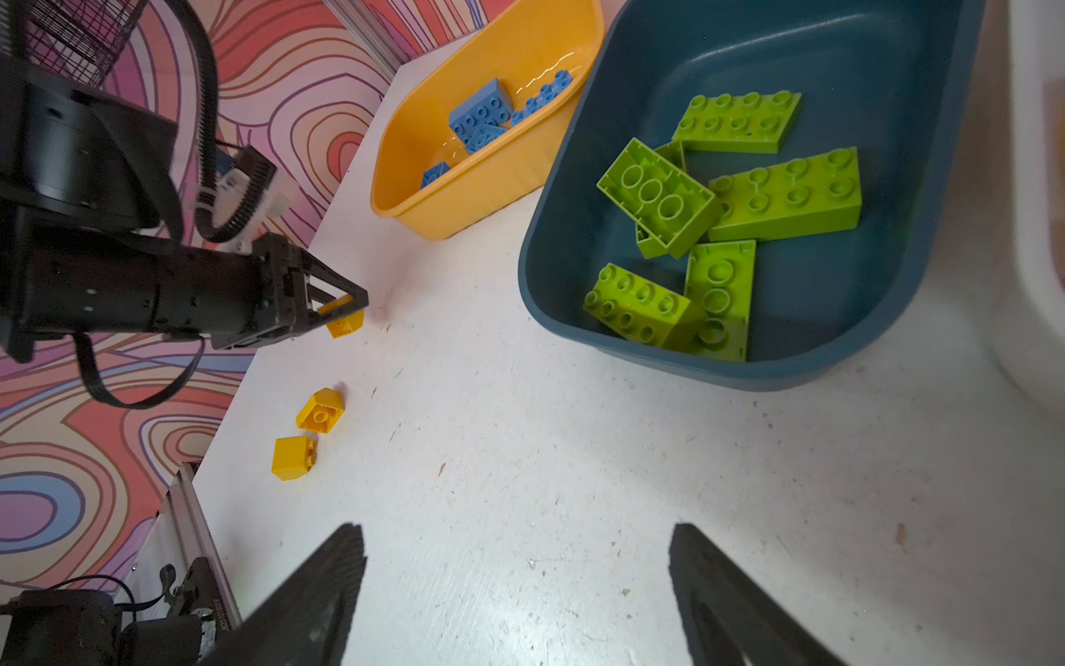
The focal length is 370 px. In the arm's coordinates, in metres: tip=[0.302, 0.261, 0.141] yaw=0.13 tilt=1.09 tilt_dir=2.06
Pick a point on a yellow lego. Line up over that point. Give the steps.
Yellow lego: pixel (294, 449)
Spot straight below the gripper: (650, 548)
Gap right in the picture ≈ -0.331 m
Gap up in the picture ≈ 0.088 m
Picture right, in the arm's axes = (cos(yaw), sin(yaw)) = (cos(0.13), sin(0.13)) = (0.992, 0.130)
Picture up, in the arm's axes = (-sin(yaw), cos(yaw)) = (-0.130, 0.992)
Move = gap right × picture right + gap up × picture up = -0.331 × (0.992, 0.130) + 0.088 × (-0.130, 0.992) = (-0.340, 0.044) m
Goal = tip + move = (0.302, 0.261) + (-0.340, 0.044) = (-0.038, 0.305) m
Distance to move = √((-0.340)² + 0.044²) = 0.343 m
Lined up before moving (within 0.02 m)? 0.343 ≥ 0.02, so no
